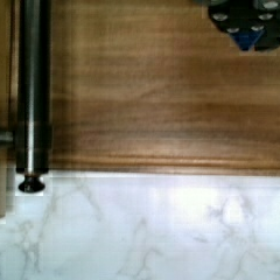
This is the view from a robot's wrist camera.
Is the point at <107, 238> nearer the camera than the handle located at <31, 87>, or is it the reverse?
The handle located at <31, 87>, by the look of it.

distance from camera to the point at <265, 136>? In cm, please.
Around 30 centimeters.

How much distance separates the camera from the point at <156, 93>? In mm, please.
319 millimeters, roughly.

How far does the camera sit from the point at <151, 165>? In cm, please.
32 centimeters.

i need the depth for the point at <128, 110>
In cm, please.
I'd estimate 32 centimeters.

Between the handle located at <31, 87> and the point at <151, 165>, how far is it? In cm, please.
Around 12 centimeters.

